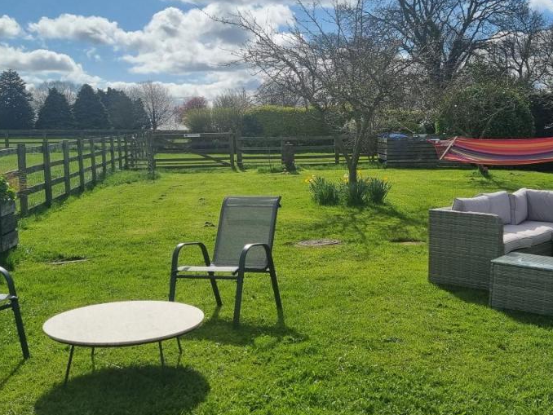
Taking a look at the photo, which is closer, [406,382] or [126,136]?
[406,382]

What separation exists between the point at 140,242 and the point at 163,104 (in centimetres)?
5263

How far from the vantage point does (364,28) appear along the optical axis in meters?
13.2

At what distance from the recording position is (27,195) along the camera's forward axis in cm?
995

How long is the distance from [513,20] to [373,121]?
18672 mm

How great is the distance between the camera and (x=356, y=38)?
11923 mm

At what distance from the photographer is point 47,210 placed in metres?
10.6

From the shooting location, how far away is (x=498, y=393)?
10.7ft

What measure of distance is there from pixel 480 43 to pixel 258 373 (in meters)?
27.1

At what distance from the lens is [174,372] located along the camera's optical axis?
376 cm

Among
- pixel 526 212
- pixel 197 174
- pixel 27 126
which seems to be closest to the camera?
pixel 526 212

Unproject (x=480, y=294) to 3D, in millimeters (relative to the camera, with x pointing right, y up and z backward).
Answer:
(1840, -787, -5279)

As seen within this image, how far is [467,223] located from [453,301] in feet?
2.57

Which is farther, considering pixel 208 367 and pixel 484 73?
pixel 484 73

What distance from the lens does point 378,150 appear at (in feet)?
68.5

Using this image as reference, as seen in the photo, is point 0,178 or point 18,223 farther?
point 18,223

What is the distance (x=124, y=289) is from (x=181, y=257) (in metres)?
1.63

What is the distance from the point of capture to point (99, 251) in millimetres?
7378

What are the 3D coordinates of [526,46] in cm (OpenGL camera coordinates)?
(1206, 778, -2801)

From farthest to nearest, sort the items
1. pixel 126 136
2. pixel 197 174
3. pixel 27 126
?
pixel 27 126 → pixel 126 136 → pixel 197 174

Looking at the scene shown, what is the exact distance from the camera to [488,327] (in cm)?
437

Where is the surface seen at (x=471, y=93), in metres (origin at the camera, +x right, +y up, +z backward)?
(6.07, 3.58, -18.33)

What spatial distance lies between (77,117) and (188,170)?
30.7 m
